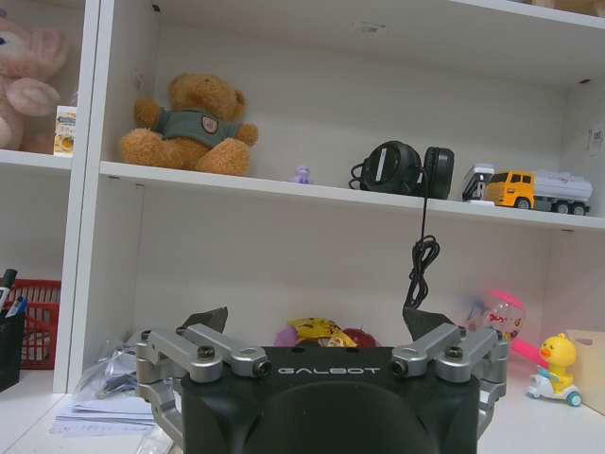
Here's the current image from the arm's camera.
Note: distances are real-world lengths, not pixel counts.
Input: What distance separates point (x=393, y=163) from point (x=31, y=48)? A rough figure will do. Reply in plain English.
Output: Point (x=393, y=163) and point (x=31, y=48) sit about 66 cm from each other.
Input: Looking at this photo, is point (x=31, y=48) or point (x=509, y=100) farther from where the picture was taken? Reply in plain English.
Output: Given point (x=31, y=48) and point (x=509, y=100), the farther one from the lens is point (x=509, y=100).
Input: Can you tell how far point (x=393, y=163) is from the camera? A rough figure will do. Reply in plain English.
Output: Point (x=393, y=163) has a depth from the camera of 62 cm.
Input: depth of point (x=99, y=197)
A rough figure will do. Reply in plain English.
Output: The camera depth at point (x=99, y=197) is 55 cm.
Input: What's the distance from my viewpoint to point (x=458, y=41)? A rough figure will do. Reply in plain English.
Output: The camera sees point (x=458, y=41) at a depth of 72 cm.
Input: Work out how far point (x=363, y=245) is from the camera's viewpoint. A rough figure will do. Reply in plain English.
Output: In camera coordinates, point (x=363, y=245) has a depth of 84 cm.
Input: Give an estimate of the distance between point (x=365, y=74) and point (x=458, y=41). A rough figure will do. Reply in plain English.
Output: A straight line from point (x=365, y=74) to point (x=458, y=41) would be 20 cm long.
Input: how about point (x=365, y=74), is it farther than 100 cm from the camera
Output: No.
